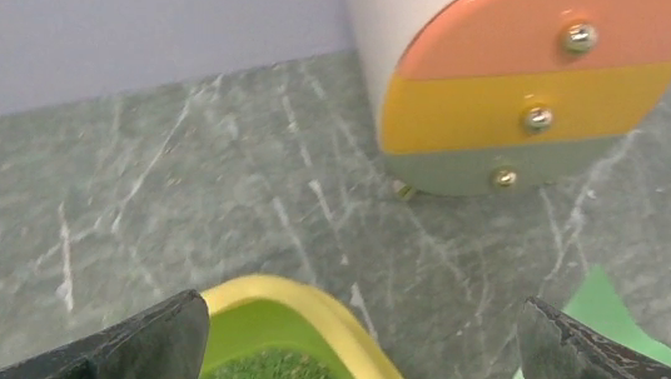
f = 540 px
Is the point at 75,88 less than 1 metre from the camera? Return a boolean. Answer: True
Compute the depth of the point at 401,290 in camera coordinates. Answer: Around 0.463 metres
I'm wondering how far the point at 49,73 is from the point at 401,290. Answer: Around 0.386 metres
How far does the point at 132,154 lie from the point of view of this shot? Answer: Around 0.536 metres
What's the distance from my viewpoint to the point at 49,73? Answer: Around 0.539 metres
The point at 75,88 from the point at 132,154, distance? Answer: Around 0.092 metres
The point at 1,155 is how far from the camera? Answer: Around 0.531 metres
